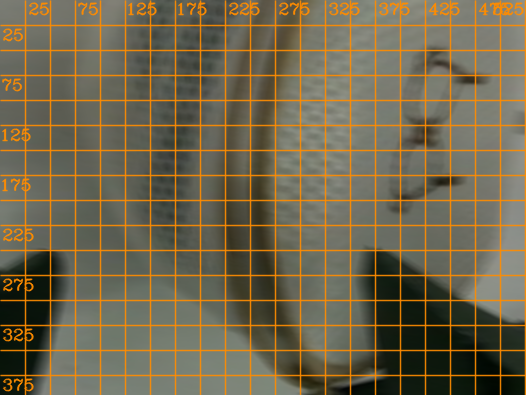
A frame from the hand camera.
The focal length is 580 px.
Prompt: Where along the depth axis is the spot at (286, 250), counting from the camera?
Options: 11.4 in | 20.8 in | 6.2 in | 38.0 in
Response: 6.2 in

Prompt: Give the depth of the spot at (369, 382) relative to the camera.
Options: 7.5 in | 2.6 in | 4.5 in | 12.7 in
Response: 7.5 in

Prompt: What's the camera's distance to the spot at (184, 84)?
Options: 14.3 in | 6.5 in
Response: 6.5 in

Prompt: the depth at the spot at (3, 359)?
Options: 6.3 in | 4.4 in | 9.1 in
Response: 4.4 in

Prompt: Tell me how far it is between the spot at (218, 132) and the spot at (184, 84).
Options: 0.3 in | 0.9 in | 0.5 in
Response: 0.9 in

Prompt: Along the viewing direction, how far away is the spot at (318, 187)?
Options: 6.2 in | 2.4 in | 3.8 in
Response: 6.2 in

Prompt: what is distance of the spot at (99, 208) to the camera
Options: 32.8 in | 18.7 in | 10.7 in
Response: 10.7 in

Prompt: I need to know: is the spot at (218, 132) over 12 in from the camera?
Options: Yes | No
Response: No

